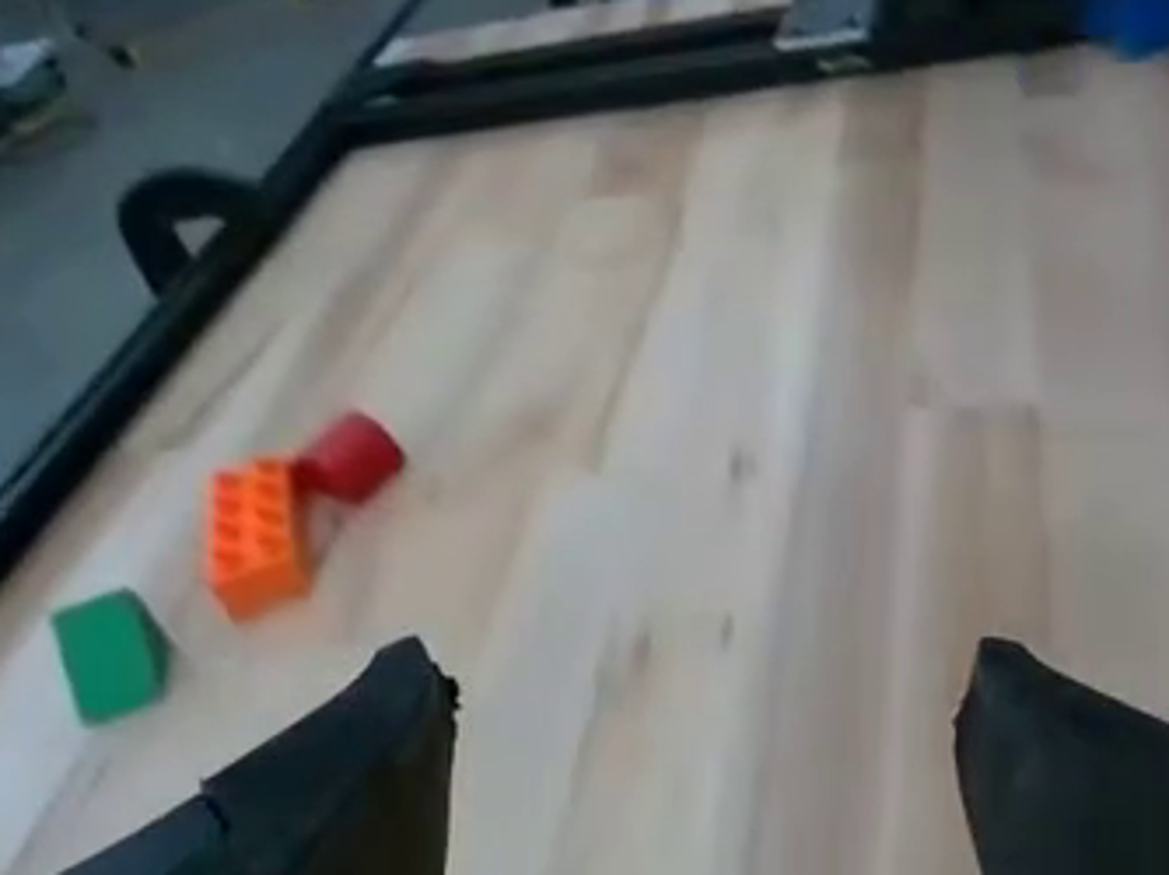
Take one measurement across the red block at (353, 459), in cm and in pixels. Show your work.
True span ≈ 3.4 cm
Endpoints: (320, 492), (382, 431)
Span in pixels = √((382 - 320)² + (492 - 431)²) = 87 px
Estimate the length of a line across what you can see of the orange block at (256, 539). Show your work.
True span ≈ 3.6 cm
Endpoints: (204, 547), (301, 534)
Span in pixels = √((301 - 204)² + (547 - 534)²) = 98 px
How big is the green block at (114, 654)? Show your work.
True span ≈ 3.9 cm
Endpoints: (97, 601), (132, 707)
Span in pixels = √((132 - 97)² + (707 - 601)²) = 112 px
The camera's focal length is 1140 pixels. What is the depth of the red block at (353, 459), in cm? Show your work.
Distance = focal length × true span / span in pixels = 1140 × 3.4 / 87 = 44.6 cm
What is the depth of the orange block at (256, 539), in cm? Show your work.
Distance = focal length × true span / span in pixels = 1140 × 3.6 / 98 = 41.9 cm
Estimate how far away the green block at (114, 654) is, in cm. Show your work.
Distance = focal length × true span / span in pixels = 1140 × 3.9 / 112 = 39.7 cm
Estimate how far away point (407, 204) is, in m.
0.647
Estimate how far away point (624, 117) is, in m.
0.665
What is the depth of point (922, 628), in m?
0.333
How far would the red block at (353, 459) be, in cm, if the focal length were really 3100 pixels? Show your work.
Distance = focal length × true span / span in pixels = 3100 × 3.4 / 87 = 121.1 cm
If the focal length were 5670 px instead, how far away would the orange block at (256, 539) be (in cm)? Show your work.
Distance = focal length × true span / span in pixels = 5670 × 3.6 / 98 = 208.3 cm
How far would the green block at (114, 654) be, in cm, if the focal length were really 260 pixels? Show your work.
Distance = focal length × true span / span in pixels = 260 × 3.9 / 112 = 9.1 cm
